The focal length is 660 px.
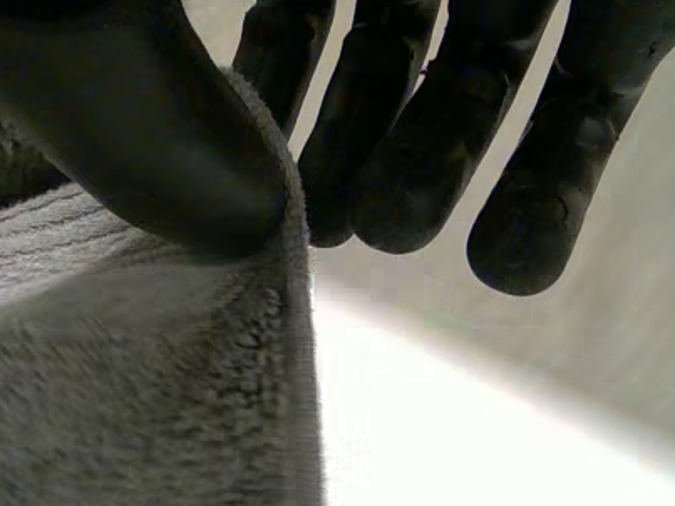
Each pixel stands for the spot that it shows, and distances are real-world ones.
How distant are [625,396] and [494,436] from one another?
143 mm

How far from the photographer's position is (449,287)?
0.671 meters

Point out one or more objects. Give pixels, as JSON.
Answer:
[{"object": "towel", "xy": [34, 471]}]

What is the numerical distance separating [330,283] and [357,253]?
4.8cm

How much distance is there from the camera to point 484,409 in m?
0.562

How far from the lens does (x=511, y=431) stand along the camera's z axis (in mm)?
541

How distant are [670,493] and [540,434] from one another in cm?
10.5

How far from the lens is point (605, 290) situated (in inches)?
23.42

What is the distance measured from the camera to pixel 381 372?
0.582m

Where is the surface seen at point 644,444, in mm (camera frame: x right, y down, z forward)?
(268, 168, 576)

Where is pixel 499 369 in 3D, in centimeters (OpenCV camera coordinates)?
(15.8, 11.4, 64.6)

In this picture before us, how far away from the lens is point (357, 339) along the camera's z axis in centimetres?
63.0

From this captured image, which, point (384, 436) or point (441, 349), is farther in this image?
point (441, 349)

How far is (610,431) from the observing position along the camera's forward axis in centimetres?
58.5

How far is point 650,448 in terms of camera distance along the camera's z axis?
573 mm

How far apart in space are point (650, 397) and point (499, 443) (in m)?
0.155
